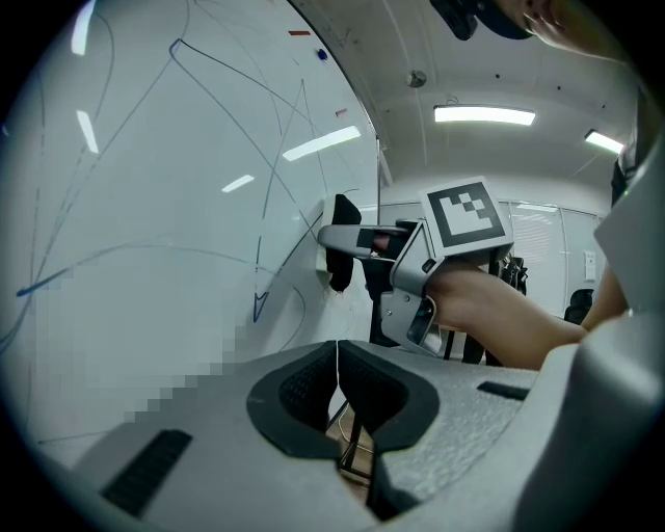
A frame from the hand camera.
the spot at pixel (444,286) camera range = 0.118 meters
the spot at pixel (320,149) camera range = 0.205 meters
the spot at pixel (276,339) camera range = 0.155 meters
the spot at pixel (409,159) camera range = 2.230 meters
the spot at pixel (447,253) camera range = 0.099 meters
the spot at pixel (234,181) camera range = 0.106 meters
